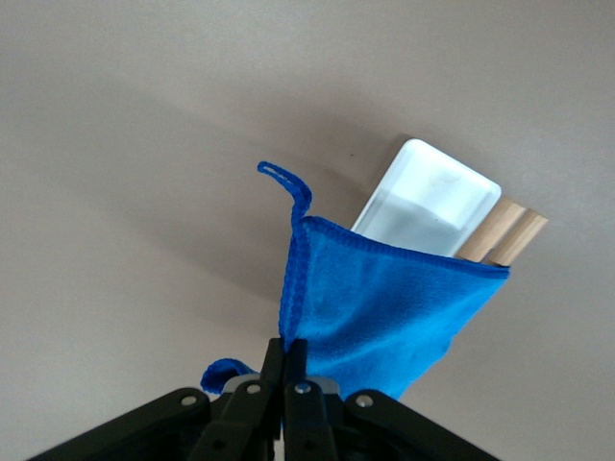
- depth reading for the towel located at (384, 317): 22.6 cm.
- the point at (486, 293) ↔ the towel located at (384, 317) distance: 8.1 cm.
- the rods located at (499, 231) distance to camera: 27.0 cm.
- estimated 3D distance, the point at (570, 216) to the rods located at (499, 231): 16.2 cm.
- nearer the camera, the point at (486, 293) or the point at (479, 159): The point at (486, 293).
